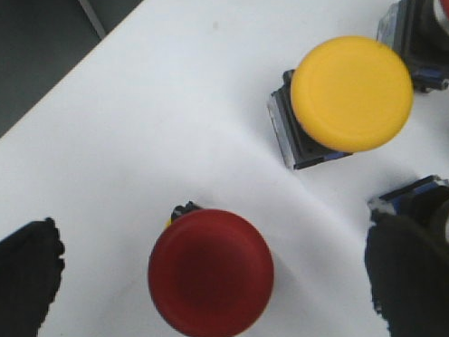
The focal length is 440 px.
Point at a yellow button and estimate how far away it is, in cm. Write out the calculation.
Pixel: (352, 92)
Edges: (291, 94), (412, 94)
Size in pixels = 412 − 291 = 121 px
True size ≈ 3.8 cm
Distance = focal length × true size / size in pixels = 440 × 3.8 / 121 = 13.8 cm
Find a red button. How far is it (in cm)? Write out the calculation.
Pixel: (211, 263)
Edges: (148, 274), (272, 274)
Size in pixels = 272 − 148 = 124 px
True size ≈ 3.8 cm
Distance = focal length × true size / size in pixels = 440 × 3.8 / 124 = 13.5 cm
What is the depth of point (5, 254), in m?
0.085
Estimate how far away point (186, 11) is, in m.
0.223
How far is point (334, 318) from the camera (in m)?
0.205
